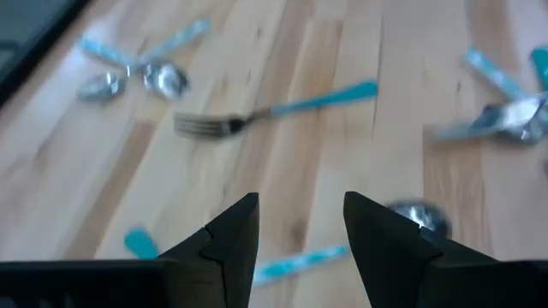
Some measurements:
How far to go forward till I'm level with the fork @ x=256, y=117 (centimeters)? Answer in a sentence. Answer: Along where the gripper points, the separation between its tips and the fork @ x=256, y=117 is 18.4 cm.
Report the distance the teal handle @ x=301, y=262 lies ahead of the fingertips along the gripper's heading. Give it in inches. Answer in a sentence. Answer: Depth-wise, along the approach, the teal handle @ x=301, y=262 lies in front of the fingers by 2.9 in.
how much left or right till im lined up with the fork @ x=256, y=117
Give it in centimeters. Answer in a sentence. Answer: The lateral shift required before the jaws line up with the fork @ x=256, y=117 is 3.2 cm left.
